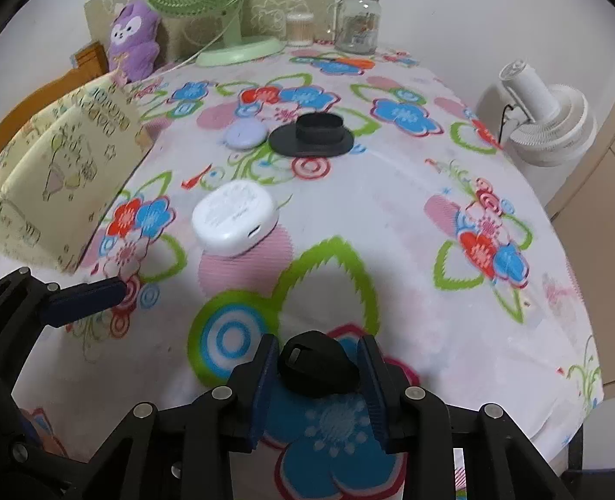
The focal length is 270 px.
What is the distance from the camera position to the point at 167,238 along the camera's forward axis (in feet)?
0.54

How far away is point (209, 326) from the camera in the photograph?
13.1cm

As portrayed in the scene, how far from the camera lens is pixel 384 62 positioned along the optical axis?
0.37 meters

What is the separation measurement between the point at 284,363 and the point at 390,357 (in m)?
0.05

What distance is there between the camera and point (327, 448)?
97 mm

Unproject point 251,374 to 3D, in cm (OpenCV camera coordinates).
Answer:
(-2.0, 4.3, 8.5)

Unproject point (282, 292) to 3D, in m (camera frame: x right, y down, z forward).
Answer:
(-0.013, 0.023, 0.142)

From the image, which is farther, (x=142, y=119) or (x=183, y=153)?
(x=142, y=119)

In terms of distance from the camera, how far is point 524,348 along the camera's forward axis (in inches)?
4.60

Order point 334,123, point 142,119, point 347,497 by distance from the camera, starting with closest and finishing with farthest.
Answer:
point 347,497, point 334,123, point 142,119

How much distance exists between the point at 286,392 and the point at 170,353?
0.07m

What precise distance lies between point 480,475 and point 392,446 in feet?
0.10

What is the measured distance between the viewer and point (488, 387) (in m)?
0.11

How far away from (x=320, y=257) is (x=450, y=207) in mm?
108

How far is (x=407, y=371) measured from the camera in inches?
4.59

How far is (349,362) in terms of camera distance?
11.1 centimetres

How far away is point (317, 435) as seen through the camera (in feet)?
0.33

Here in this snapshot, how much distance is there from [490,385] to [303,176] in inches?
7.28

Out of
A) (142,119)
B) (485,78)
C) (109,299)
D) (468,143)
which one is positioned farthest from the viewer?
(485,78)

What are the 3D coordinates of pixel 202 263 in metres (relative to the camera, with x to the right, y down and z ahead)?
(-0.063, 0.007, 0.153)

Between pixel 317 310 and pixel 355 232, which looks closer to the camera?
pixel 317 310

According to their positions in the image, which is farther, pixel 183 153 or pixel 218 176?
pixel 183 153
